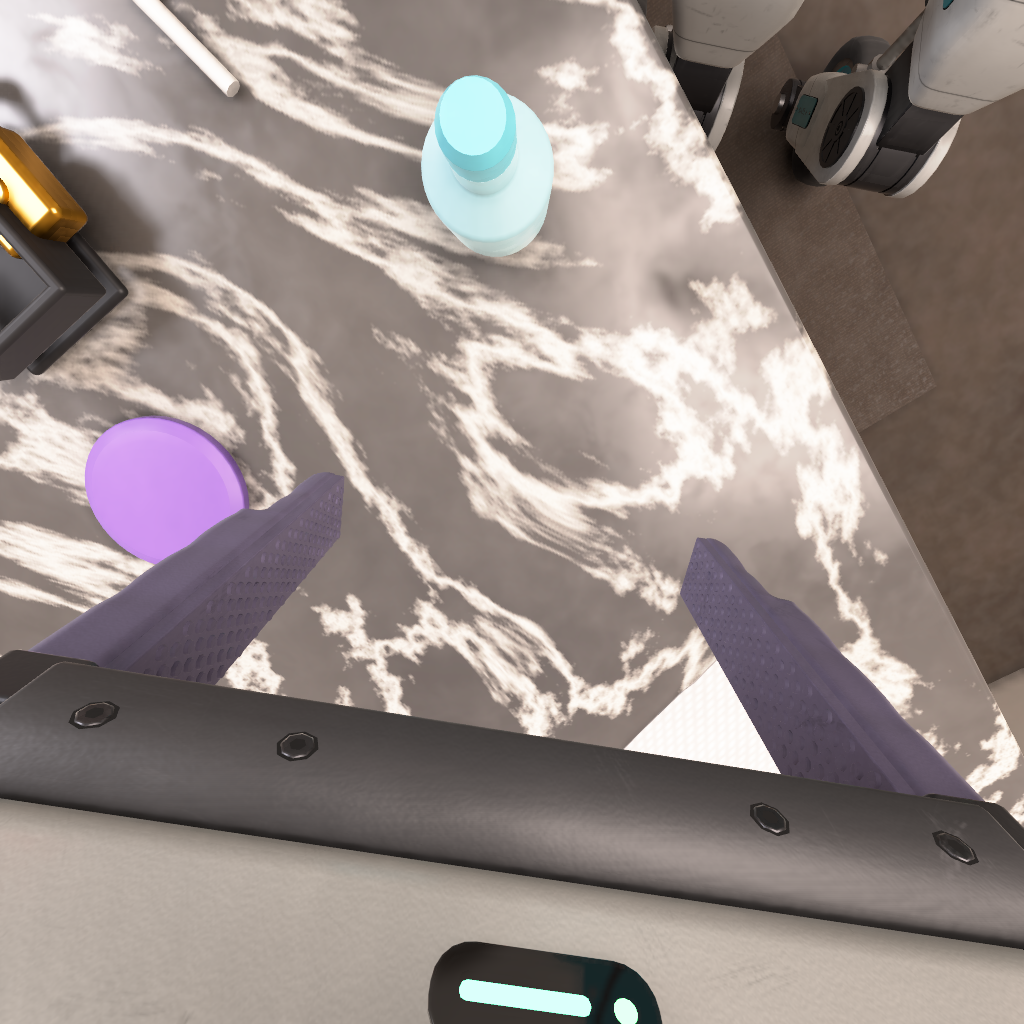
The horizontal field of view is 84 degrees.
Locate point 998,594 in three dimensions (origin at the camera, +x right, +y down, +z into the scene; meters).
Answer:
(1.185, 0.201, 1.373)

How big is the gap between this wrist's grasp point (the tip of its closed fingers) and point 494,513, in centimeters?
19.0

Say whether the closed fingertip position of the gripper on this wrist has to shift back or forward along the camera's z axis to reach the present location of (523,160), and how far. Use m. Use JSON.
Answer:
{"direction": "forward", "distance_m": 0.028}

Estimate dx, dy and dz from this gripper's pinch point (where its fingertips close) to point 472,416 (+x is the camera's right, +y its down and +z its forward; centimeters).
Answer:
(-2.8, -7.3, 16.7)

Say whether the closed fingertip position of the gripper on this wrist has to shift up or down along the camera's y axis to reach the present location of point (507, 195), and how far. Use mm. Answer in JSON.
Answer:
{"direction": "up", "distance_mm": 144}

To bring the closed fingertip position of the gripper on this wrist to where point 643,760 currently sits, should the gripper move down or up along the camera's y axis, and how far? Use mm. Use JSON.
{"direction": "down", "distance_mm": 24}

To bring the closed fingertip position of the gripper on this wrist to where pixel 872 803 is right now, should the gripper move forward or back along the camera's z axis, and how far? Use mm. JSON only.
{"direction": "back", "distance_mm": 133}

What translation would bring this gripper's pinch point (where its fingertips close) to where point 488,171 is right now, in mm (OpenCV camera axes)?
(-10, -130, -8)

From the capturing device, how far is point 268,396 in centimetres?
37.3

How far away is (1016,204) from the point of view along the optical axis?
3.586 feet

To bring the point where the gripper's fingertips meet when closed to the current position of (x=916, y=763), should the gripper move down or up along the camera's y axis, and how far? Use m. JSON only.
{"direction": "down", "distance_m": 0.036}

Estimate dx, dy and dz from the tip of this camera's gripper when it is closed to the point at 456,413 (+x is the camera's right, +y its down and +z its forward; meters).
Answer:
(-0.039, -0.074, 0.166)

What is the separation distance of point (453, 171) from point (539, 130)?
5.3 cm

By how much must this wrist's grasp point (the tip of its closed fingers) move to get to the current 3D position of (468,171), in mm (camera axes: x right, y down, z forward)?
(-17, -129, -9)

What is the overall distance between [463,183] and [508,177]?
18mm

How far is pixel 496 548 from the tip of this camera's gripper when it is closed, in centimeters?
19.9

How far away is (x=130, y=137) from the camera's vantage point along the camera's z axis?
12.80 inches

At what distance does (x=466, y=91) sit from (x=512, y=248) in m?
0.124

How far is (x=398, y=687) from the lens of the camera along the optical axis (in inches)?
17.67

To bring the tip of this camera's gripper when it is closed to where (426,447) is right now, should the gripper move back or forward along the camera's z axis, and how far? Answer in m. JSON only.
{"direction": "forward", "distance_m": 0.174}
